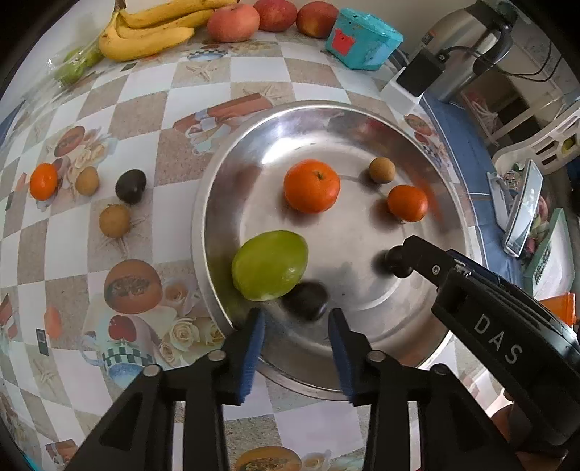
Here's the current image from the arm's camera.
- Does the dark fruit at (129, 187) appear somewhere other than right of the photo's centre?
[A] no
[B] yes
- B
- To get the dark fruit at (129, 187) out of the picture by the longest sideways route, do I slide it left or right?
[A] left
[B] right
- B
